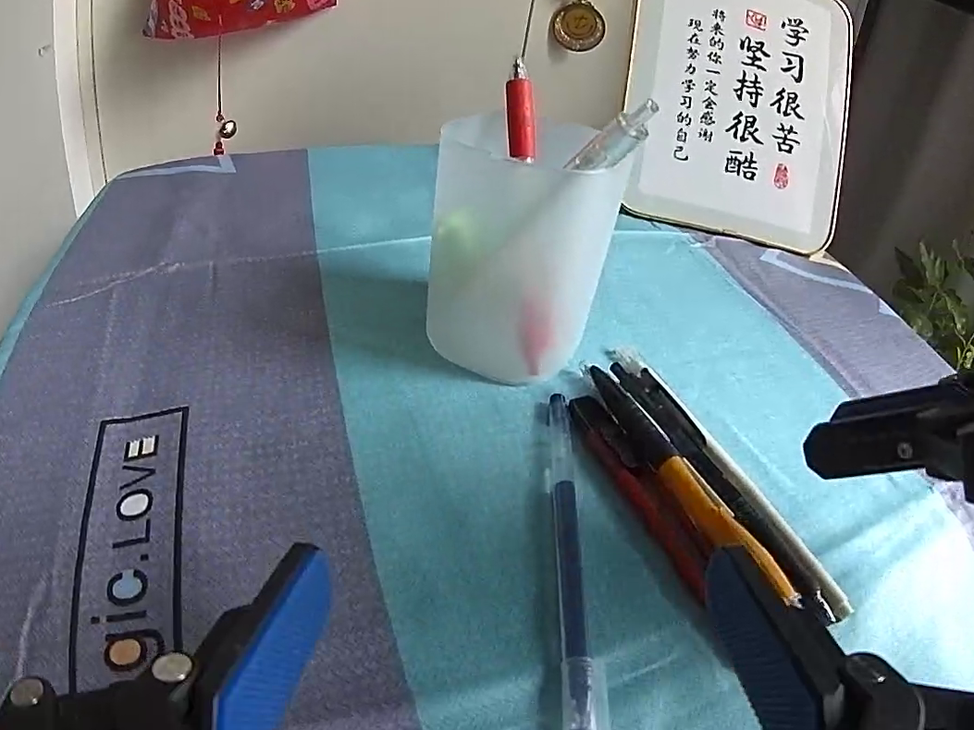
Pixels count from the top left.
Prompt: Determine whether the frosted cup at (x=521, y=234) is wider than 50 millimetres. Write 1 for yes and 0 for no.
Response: 1

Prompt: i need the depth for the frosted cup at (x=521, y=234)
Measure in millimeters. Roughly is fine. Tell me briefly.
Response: That's 191 millimetres.

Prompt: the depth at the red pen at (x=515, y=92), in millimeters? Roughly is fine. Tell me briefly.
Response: Depth: 214 millimetres.

